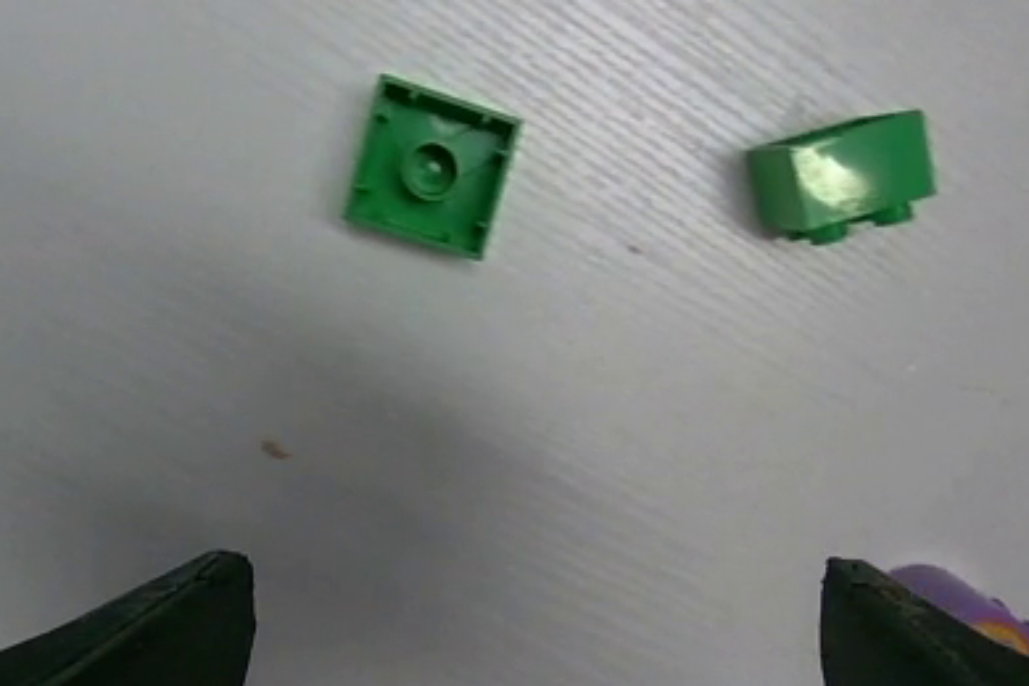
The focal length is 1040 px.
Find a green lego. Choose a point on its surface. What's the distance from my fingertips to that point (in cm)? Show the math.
Where the fingertips would meet: at (531, 580), depth: about 14.9 cm
Green lego: at (426, 188), depth: about 23.0 cm
Ahead = object depth - fingertip depth = 23.0 - 14.9 = 8.1 cm
Right of the fingertips: about -2.6 cm
Down from the fingertips: about -7.8 cm
Total distance = sqrt(ahead^2 + right^2 + down^2) = sqrt(8.1^2 + (-2.6)^2 + (-7.8)^2) = 11.5 cm
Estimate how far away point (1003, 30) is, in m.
0.255
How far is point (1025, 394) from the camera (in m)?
0.280
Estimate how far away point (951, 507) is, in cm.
28.6
